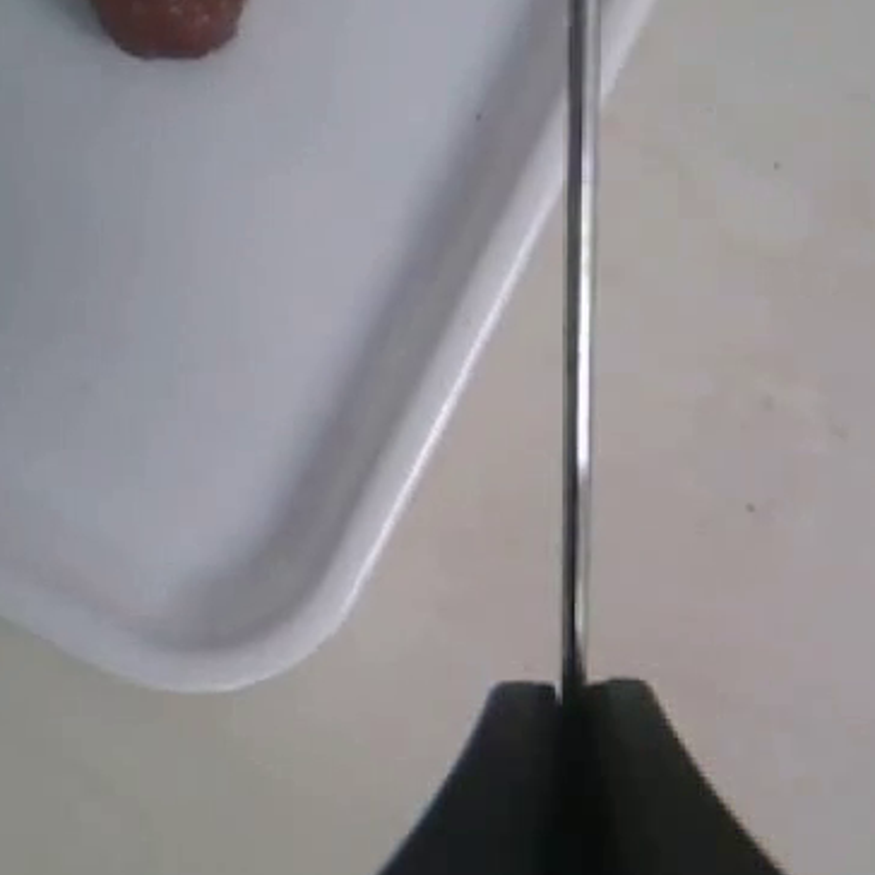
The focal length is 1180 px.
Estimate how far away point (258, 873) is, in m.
0.203
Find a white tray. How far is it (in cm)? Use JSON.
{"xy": [143, 325], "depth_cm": 20.4}
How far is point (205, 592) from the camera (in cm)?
20.2
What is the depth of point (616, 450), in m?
0.199
